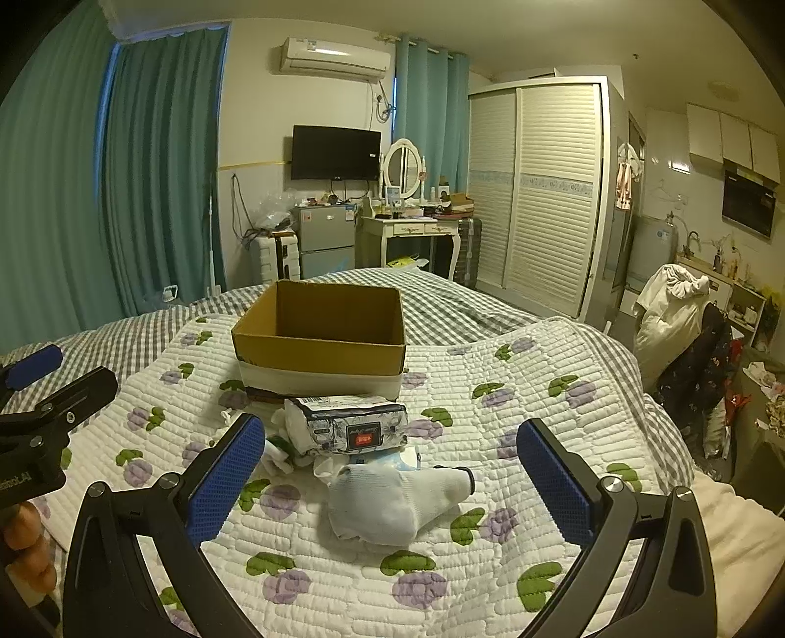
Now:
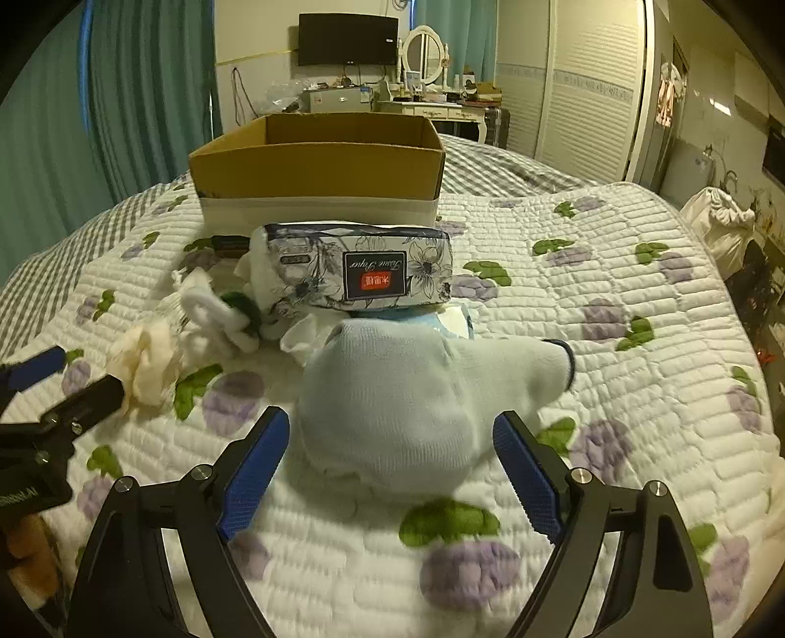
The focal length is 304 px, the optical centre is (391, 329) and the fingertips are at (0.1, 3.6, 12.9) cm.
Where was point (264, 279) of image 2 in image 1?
[305, 440]
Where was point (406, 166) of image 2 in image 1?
[381, 357]
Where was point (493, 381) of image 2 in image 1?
[425, 492]
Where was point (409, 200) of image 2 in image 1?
[383, 376]
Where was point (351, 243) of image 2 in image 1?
[350, 421]
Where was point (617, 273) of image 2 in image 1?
[530, 407]
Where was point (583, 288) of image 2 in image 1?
[502, 423]
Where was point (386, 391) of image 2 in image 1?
[371, 499]
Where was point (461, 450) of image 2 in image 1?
[409, 524]
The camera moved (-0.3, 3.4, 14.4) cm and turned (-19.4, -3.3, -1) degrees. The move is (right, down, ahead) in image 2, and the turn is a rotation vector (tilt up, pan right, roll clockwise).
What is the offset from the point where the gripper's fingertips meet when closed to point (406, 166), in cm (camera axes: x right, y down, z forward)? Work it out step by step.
Same point in image 1: (381, 357)
Lens distortion: too large to triangulate
Estimated depth ~ 20.3 cm
Right of the camera ~ 1.1 cm
Down from the camera ~ -12.2 cm
From the fingertips = (right, down, depth) - fingertips = (1.1, -12.2, 20.3) - (0.1, 3.6, 12.9) = (1.0, -15.8, 7.4) cm
Between the fingers? no
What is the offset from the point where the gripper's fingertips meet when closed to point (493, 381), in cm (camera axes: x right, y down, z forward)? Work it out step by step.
Same point in image 1: (425, 492)
Lens distortion: significant, but it mostly cancels in the depth
With the camera's turn undone = (425, 492) rotated by (19.4, 3.3, 1) degrees = (437, 377)
Shift in x = 437 - 493 = -56 px
Pixels from centre = 437 - 391 = 46 px
Depth = (focal length * move right - pixels from centre * move ahead) / shift = (304 * (-0.3) - 46 * 14.4) / (-56) = (-91.2 - 662.4) / (-56) = -753.6 / (-56) = 13.5 cm
Right of the camera ~ 4.7 cm
Down from the camera ~ 2.4 cm
From the fingertips = (right, down, depth) - fingertips = (4.7, 2.4, 13.5) - (0.1, 3.6, 12.9) = (4.6, -1.2, 0.6) cm
Between the fingers? maybe
